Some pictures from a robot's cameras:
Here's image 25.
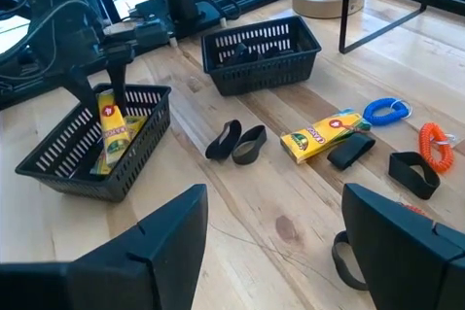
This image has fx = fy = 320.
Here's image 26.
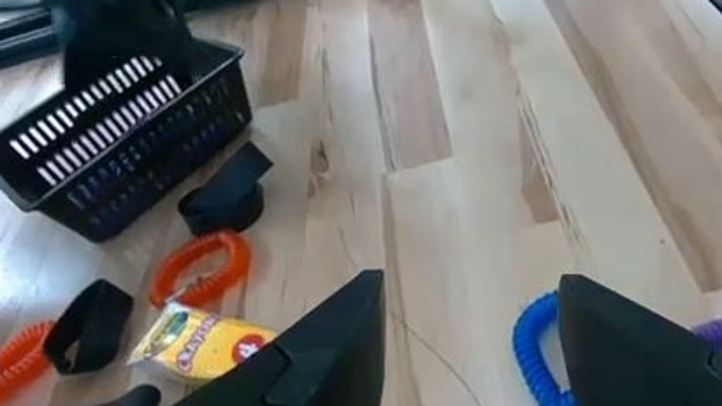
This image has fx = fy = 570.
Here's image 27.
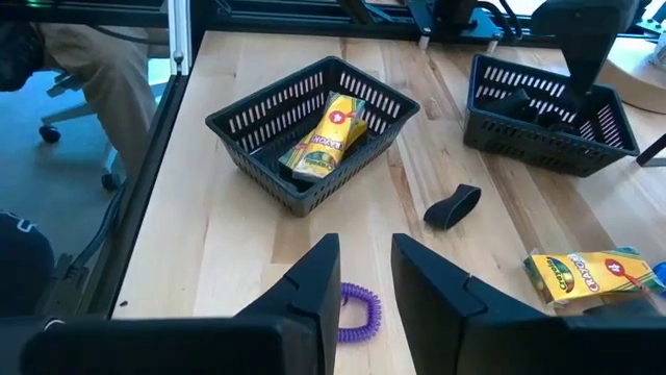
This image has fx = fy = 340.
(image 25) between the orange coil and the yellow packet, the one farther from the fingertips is the orange coil.
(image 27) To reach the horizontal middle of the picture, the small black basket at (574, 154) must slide left.
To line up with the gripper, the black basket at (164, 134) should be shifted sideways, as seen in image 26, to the right.
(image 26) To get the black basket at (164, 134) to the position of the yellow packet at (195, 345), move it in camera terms 0.057 m to the right, 0.106 m down and 0.094 m back.
